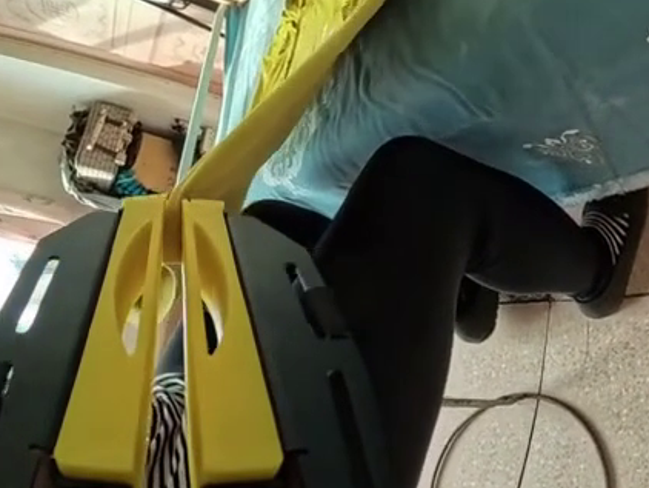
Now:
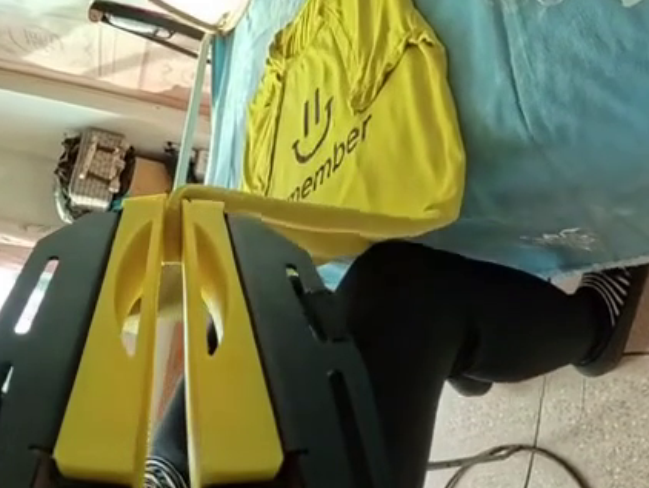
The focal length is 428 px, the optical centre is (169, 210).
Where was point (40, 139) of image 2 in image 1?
[48, 111]
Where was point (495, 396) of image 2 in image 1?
[498, 343]
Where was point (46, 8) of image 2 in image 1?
out of view
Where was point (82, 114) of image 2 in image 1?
[92, 87]
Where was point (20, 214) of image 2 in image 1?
[24, 185]
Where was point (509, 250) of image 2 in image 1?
[515, 162]
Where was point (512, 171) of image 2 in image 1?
[514, 60]
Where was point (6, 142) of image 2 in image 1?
[14, 114]
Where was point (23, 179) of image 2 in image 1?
[29, 150]
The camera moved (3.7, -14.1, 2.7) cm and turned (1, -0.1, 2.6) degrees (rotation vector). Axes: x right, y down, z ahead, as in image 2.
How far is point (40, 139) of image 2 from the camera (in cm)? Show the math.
Match in image 1: (48, 111)
Lens distortion: small
With the camera's turn undone = (48, 111) rotated by (-1, 0.1, -2.6) degrees = (45, 124)
Disparity in y = 124 − 139 = -15 px
Pixels from centre = 124 − 210 = -86 px
Depth = (focal length × move down − pixels from centre × move ahead) ÷ disparity = (428 × (-14.1) − (-86) × 2.7) ÷ (-15) = (-6034.8 − (-232.2)) ÷ (-15) = -5802.6 ÷ (-15) = 386.8 cm
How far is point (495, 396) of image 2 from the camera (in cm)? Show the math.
Match in image 1: (498, 343)
Lens distortion: too large to triangulate
Estimated depth ≈ 82.4 cm
